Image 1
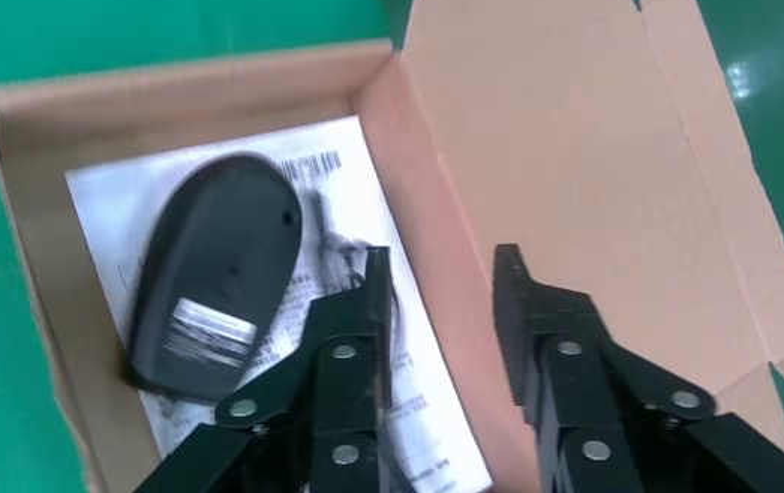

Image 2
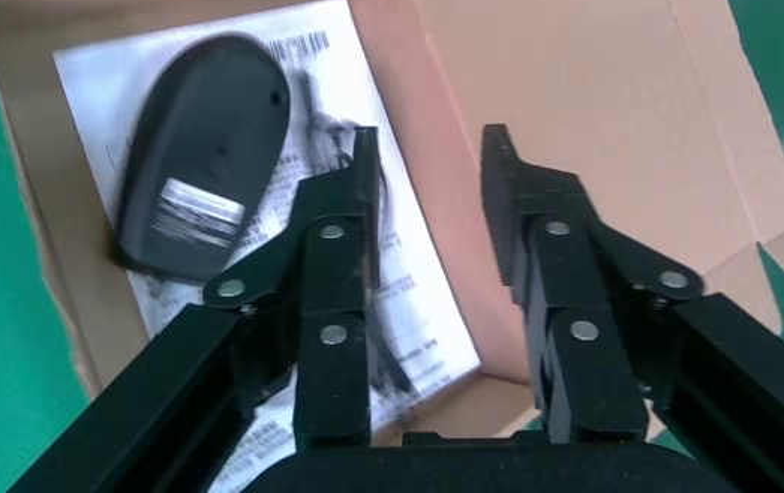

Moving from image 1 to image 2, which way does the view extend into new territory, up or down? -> Down
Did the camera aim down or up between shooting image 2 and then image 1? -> Up
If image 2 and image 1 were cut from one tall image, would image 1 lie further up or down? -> Up
